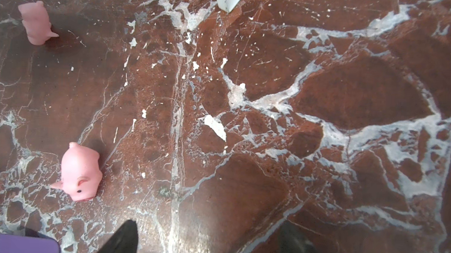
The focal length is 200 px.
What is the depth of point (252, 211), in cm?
15.7
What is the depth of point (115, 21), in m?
0.24
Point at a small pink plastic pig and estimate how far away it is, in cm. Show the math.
Position in the image: (81, 174)
Edges: (61, 166), (99, 182)
Size in pixels = √((99 - 61)² + (182 - 166)²) = 41 px
Physical size ≈ 3.6 cm
Depth = focal length · physical size / size in pixels = 200 · 3.6 / 41 = 17.6 cm
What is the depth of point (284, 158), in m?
0.16
